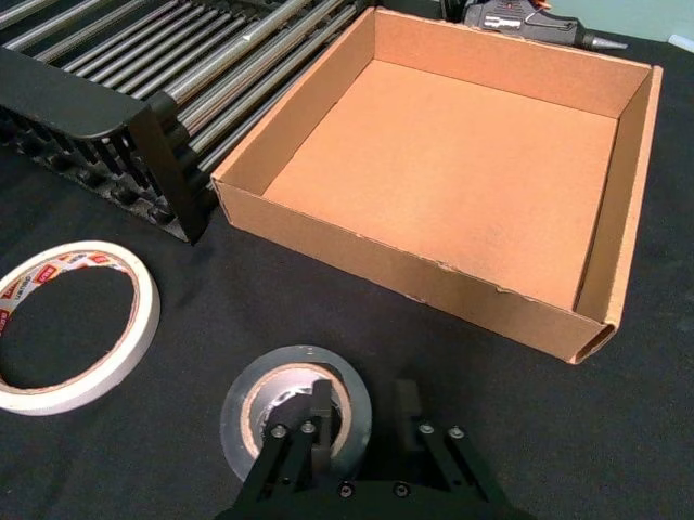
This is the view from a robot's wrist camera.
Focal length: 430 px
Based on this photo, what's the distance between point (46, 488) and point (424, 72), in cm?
About 34.7 centimeters, straight-line.
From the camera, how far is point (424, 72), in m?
I'd say 0.335 meters.
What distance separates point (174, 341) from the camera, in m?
That's 0.213 meters.
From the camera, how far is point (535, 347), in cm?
Roughly 20.3 centimeters.
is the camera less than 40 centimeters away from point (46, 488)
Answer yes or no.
yes
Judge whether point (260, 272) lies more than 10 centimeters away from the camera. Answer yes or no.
yes
